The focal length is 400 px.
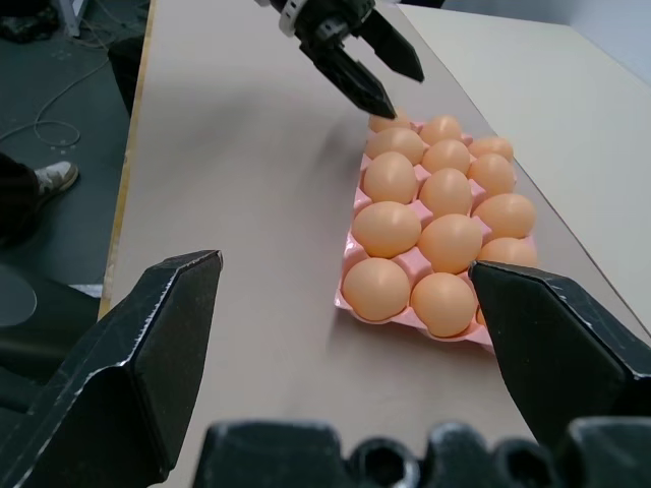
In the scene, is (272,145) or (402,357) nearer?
(402,357)

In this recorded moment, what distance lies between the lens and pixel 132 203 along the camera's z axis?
0.300 metres

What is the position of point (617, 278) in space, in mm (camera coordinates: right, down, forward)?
(242, 29, 326)

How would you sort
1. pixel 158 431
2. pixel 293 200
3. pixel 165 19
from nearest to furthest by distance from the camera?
1. pixel 158 431
2. pixel 293 200
3. pixel 165 19

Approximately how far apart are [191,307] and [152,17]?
572 millimetres

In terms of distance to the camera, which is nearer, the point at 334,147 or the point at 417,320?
the point at 417,320

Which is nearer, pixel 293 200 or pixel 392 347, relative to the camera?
pixel 392 347

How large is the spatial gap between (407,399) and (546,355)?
17.3cm

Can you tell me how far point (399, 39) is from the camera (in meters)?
0.347

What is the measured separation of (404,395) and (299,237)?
0.135 metres

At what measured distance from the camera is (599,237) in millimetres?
359

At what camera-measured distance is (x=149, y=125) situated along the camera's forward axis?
36.8cm

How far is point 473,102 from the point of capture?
19.80 inches

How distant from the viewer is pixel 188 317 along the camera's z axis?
0.251 ft

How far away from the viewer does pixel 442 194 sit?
0.986 ft

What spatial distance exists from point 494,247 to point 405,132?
0.409 feet

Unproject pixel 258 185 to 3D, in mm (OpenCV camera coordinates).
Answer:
(-51, -47, 335)

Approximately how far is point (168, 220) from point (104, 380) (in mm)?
255

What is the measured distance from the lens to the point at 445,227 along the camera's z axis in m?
0.273

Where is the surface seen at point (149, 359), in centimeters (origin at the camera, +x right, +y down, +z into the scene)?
(-2.6, 1.8, 6.0)

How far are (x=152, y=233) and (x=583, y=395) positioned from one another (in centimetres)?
27.4

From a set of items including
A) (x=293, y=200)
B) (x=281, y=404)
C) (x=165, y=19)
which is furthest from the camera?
(x=165, y=19)

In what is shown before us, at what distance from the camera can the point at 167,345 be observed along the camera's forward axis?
6.7 cm
